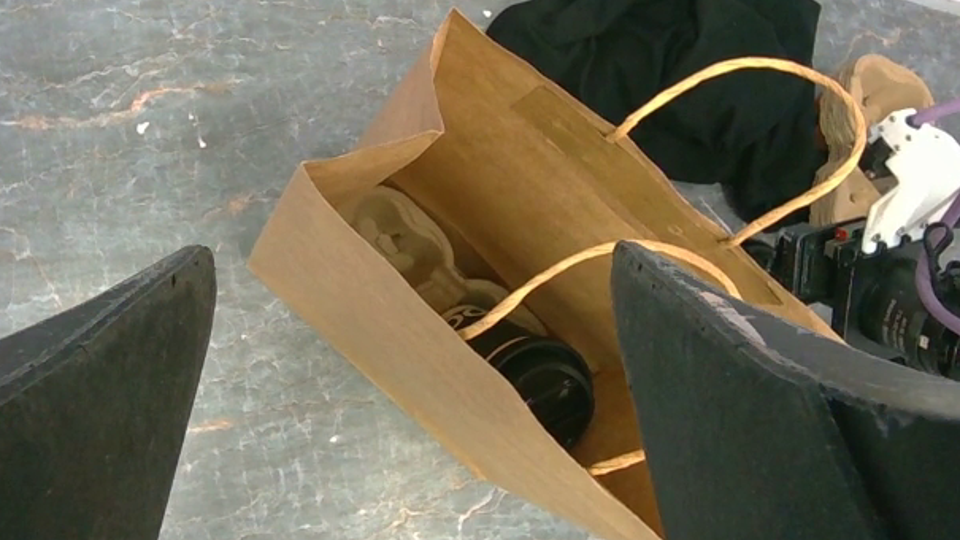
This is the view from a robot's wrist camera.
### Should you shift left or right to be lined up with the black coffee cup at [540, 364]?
right

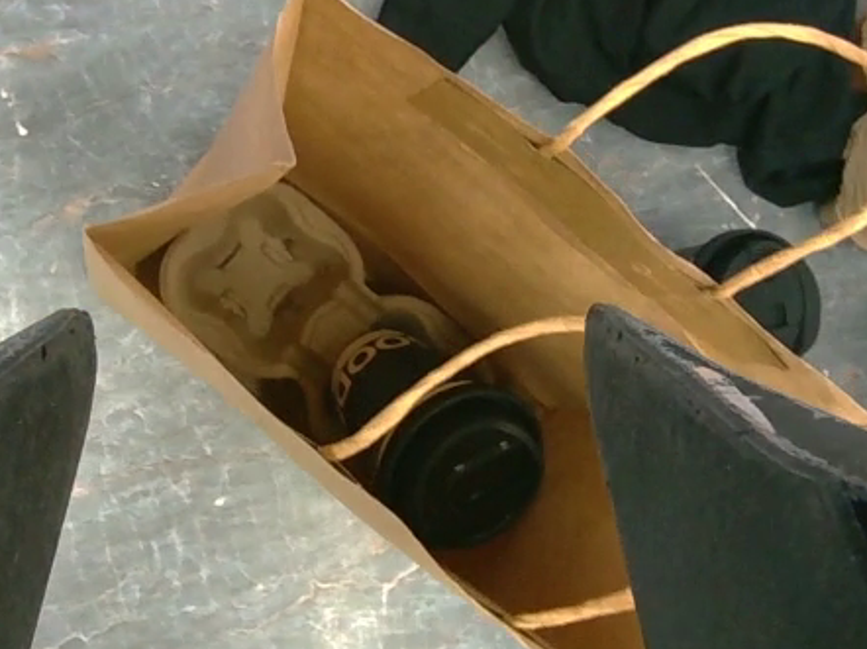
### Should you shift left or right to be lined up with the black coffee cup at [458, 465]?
right

